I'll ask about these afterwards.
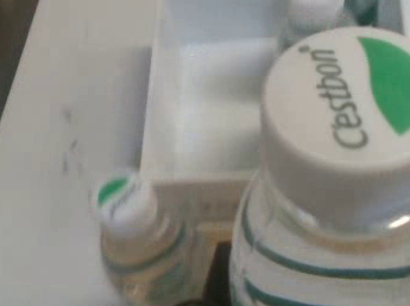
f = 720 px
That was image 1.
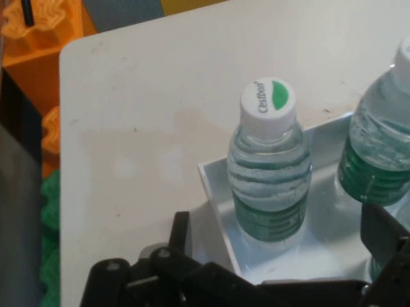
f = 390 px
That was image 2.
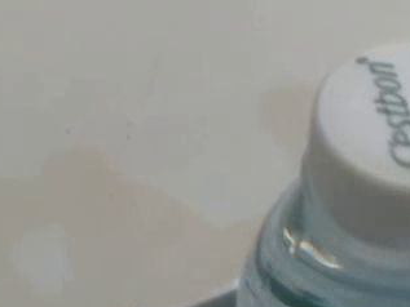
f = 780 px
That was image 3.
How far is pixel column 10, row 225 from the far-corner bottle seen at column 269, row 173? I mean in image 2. 64.3 centimetres
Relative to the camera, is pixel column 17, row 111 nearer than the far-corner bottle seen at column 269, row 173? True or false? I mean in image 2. False
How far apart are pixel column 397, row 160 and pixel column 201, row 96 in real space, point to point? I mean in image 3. 25.8 centimetres
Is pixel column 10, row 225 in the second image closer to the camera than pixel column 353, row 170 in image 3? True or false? False
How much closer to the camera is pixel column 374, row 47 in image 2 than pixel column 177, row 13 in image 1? 14.1 centimetres
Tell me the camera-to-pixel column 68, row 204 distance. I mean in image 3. 34.5 centimetres
